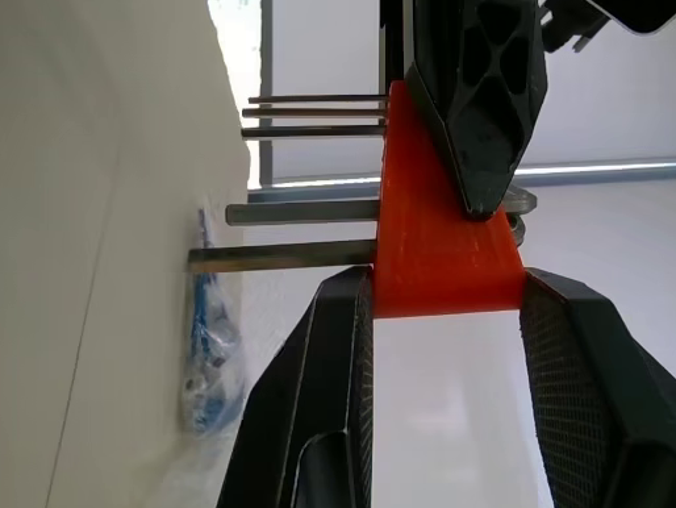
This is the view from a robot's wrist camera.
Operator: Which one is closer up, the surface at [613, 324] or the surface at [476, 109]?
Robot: the surface at [613, 324]
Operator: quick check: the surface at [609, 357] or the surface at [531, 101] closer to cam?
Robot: the surface at [609, 357]
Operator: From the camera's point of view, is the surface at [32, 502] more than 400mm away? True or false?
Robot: false
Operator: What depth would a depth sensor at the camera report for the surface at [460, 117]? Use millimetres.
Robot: approximately 102mm
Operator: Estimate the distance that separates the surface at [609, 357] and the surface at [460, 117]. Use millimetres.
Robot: approximately 54mm
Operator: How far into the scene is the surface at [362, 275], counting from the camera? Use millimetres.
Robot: approximately 93mm
